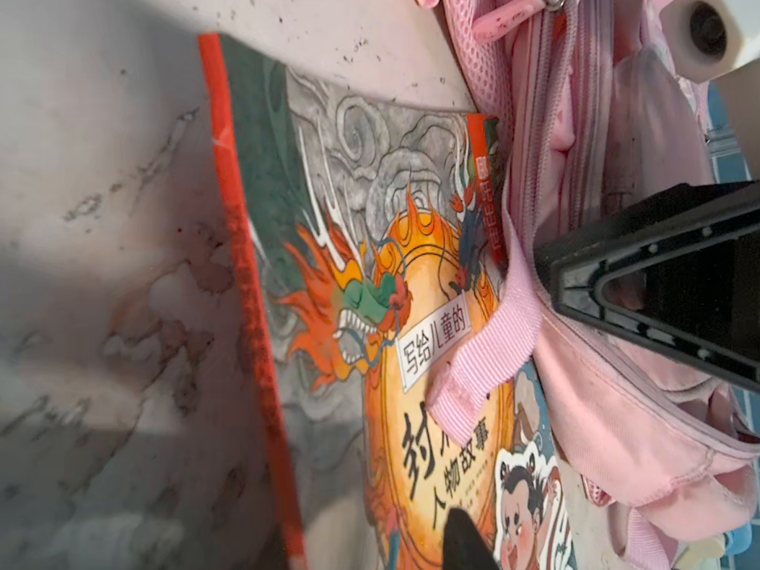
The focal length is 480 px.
The gripper needs to line up with the book at [356, 183]; what side-to-side move does that take? Use m.
0.002 metres left
What depth would a depth sensor at the camera report for the book at [356, 183]? Use m.
0.125 metres
how far ahead of the gripper tips is the bag at [554, 3] along its axis
Use m.
0.135 metres
To center the bag at [554, 3] on the gripper's axis, what sideways and vertical motion is required? Use m.
0.070 metres right; 0.084 metres up
